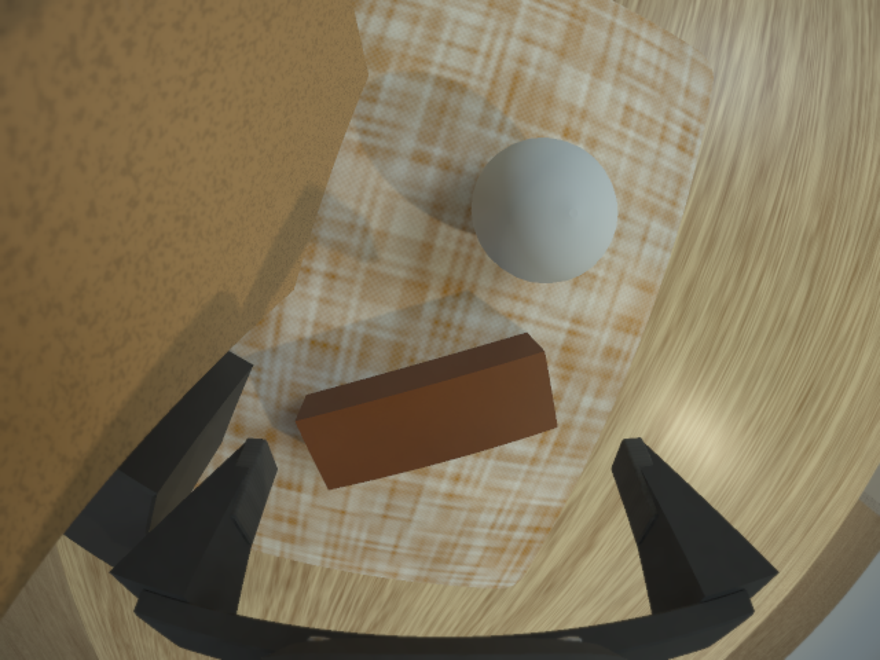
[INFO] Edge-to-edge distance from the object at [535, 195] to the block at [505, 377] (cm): 2.3
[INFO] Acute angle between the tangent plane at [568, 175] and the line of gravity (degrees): 64
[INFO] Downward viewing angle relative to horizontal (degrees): 72
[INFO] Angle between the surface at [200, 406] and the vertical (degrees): 0
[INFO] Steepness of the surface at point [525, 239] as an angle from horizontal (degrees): 37
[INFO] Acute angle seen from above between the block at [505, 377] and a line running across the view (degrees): 15
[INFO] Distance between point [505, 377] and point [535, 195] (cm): 6.0
